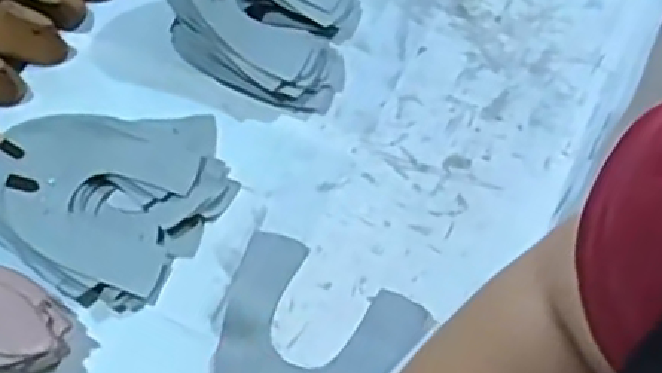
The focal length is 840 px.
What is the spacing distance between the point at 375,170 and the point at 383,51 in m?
0.161

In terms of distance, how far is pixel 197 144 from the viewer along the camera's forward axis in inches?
32.20

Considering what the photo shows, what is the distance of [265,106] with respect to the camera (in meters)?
0.843

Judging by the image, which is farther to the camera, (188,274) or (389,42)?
(389,42)

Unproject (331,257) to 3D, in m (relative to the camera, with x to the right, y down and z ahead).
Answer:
(0.000, 0.064, 0.753)

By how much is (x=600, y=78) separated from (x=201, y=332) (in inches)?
18.93

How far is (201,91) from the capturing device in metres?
0.866

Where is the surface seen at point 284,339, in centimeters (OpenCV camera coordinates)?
(-3.9, 12.9, 70.4)

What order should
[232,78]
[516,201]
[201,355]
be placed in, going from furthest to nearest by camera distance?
[232,78]
[516,201]
[201,355]

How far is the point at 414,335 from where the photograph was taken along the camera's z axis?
2.272 feet

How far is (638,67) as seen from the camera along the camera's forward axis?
0.876 meters

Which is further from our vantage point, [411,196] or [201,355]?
[411,196]

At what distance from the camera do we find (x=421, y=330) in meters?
0.694

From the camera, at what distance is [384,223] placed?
770 millimetres

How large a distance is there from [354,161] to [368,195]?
0.135 ft

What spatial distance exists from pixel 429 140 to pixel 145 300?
31.3cm

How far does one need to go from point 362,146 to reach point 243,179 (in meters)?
0.121

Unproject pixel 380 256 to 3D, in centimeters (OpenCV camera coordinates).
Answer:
(4.4, 6.3, 75.3)

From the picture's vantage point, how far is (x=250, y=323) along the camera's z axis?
71.2 centimetres

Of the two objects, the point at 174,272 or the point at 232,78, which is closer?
the point at 174,272

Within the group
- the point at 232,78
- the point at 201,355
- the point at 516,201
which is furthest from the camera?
the point at 232,78

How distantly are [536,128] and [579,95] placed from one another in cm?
6.7

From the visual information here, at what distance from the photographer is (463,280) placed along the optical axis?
726 millimetres
